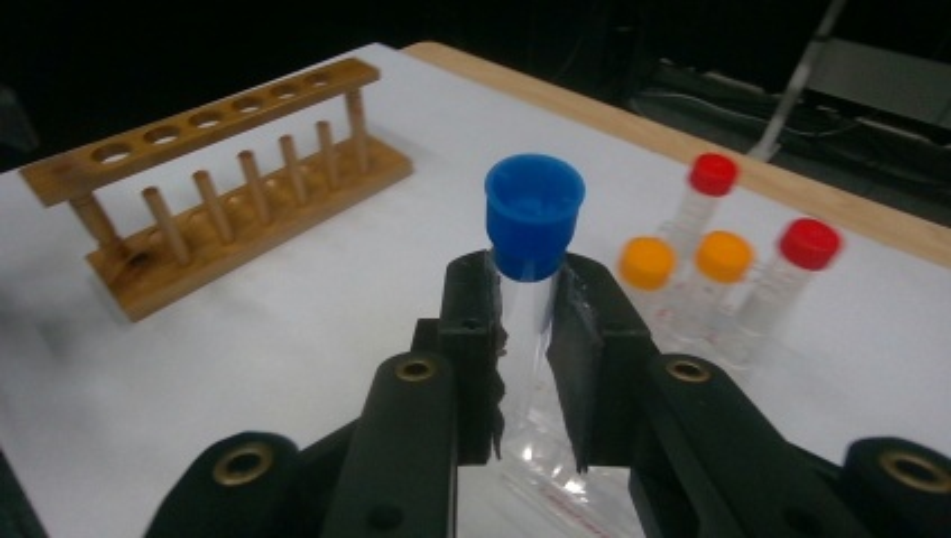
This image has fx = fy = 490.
farther from viewpoint the red cap at (810, 240) vs the blue cap at (532, 182) - the red cap
Distance (the blue cap at (532, 182), the red cap at (810, 240)) - 0.17 meters
